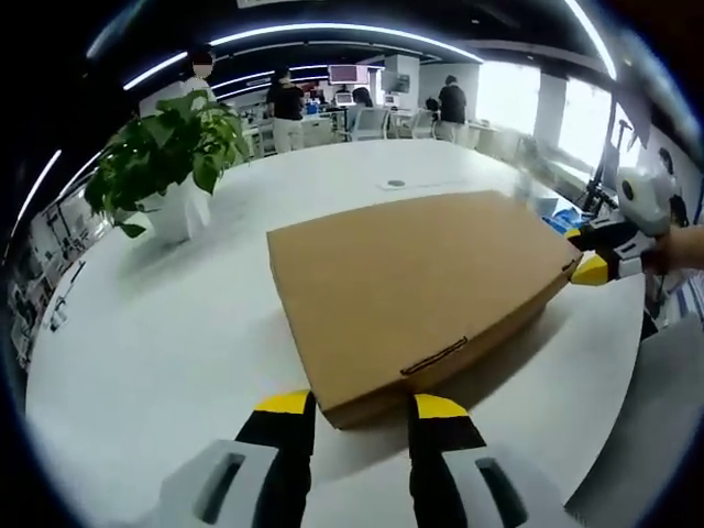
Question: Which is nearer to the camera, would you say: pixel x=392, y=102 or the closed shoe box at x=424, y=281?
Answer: The closed shoe box at x=424, y=281 is the nearer one.

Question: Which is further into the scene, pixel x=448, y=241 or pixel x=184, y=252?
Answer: My answer is pixel x=184, y=252.

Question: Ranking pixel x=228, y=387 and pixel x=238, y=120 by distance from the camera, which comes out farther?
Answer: Pixel x=238, y=120, I'd say.

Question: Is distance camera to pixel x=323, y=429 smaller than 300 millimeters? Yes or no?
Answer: Yes.

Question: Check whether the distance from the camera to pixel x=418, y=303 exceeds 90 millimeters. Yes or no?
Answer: Yes.

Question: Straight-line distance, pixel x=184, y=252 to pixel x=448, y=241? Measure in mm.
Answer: Estimated: 434 millimeters.

